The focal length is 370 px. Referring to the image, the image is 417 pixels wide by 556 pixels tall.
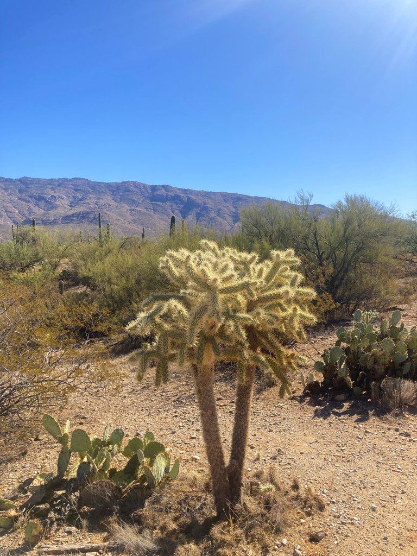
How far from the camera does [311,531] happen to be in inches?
117

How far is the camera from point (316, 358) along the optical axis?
7.39 m

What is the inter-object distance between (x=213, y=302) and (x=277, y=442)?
2.76 m

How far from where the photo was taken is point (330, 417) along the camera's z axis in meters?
5.05

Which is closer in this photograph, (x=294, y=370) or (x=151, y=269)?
(x=294, y=370)

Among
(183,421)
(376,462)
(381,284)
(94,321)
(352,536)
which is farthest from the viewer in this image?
(381,284)

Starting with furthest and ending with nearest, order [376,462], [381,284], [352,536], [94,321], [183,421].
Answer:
[381,284] → [94,321] → [183,421] → [376,462] → [352,536]

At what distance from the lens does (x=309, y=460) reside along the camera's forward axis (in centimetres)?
405

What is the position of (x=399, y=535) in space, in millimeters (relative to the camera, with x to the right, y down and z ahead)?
(1478, 1989, 2885)

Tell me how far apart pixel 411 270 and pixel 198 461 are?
1563 centimetres

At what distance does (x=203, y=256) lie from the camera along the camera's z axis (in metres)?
3.32

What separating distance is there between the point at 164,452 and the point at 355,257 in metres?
9.45

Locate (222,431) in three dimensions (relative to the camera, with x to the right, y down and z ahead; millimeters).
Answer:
(184, 1973, 4789)

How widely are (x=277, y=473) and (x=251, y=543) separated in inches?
40.6

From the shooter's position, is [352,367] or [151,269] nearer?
[352,367]

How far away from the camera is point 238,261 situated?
131 inches

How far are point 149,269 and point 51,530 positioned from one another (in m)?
7.32

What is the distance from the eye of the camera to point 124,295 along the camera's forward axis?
1067cm

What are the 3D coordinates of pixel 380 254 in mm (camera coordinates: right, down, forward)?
(5224, -702, 11359)

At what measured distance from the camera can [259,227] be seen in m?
12.9

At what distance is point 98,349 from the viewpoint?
6.14 metres

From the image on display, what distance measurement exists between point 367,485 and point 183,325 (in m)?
2.45

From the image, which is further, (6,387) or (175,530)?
(6,387)
